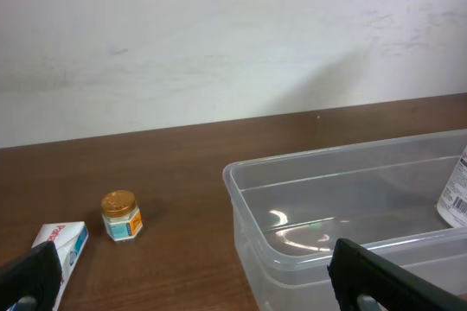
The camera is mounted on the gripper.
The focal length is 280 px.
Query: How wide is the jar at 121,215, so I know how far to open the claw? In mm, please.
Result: About 41 millimetres
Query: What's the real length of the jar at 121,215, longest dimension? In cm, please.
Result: About 5.9 centimetres
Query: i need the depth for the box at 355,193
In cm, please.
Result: About 32.9 centimetres
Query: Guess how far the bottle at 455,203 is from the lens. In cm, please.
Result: About 32.0 centimetres
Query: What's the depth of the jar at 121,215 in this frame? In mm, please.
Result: About 318 millimetres
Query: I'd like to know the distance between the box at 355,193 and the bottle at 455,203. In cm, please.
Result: About 11.1 centimetres
